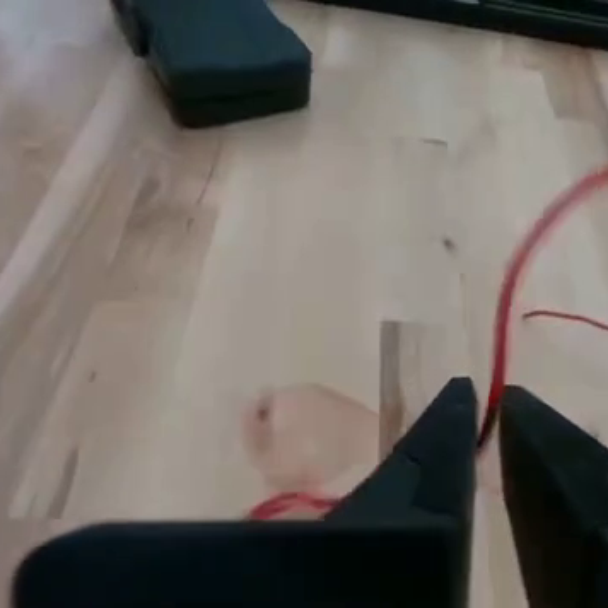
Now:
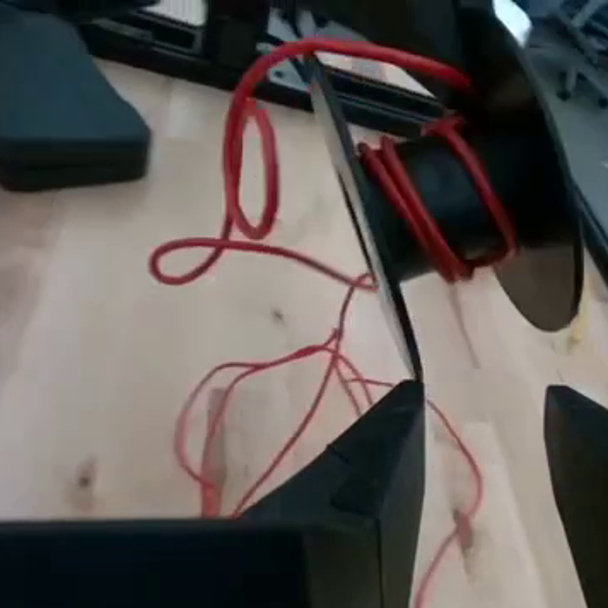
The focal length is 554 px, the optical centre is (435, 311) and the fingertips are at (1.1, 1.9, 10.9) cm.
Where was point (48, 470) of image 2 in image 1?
[230, 401]
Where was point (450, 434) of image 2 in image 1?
out of view
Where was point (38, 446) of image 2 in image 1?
[220, 377]
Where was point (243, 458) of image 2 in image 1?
[418, 395]
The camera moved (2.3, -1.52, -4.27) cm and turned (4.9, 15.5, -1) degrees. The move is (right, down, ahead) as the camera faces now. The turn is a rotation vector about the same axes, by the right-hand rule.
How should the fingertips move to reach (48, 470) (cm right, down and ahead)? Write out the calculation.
In image 1: (230, 401)
Lens distortion: small, but the shift is too small to rely on once the turn is undone
Depth ≈ 24.5 cm
Right of the camera ≈ -17.3 cm
Down from the camera ≈ 7.1 cm
Offset = (right, down, depth) - fingertips = (-17.3, 7.1, 24.5) - (1.1, 1.9, 10.9) = (-18.4, 5.2, 13.6) cm
Between the fingers? no
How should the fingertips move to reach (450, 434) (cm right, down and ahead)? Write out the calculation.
In image 1: out of view, so can't triangulate
Depth ≈ 34.8 cm
Right of the camera = (x - centre x) · depth / focal length = (450 - 435) · 34.8 / 554 = 0.9 cm
Down from the camera = (y - centre y) · depth / focal length = (434 - 311) · 34.8 / 554 = 7.7 cm
Offset = (right, down, depth) - fingertips = (0.9, 7.7, 34.8) - (1.1, 1.9, 10.9) = (-0.2, 5.8, 23.9) cm
Between the fingers? no
